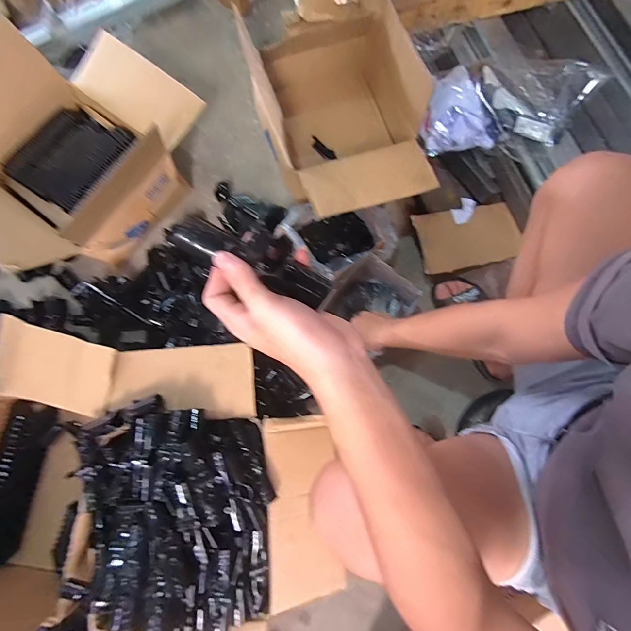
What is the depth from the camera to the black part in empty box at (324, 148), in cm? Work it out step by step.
Edges: (311, 137), (337, 158)
True span parallel to the image plane ~ 7.9 cm
Span in the image = sqrt((337 - 311)**2 + (158 - 137)**2) = 33 px
Focal length ~ 340 px
Distance = focal length * true span / span in the image = 340 * 7.9 / 33 = 81.4 cm
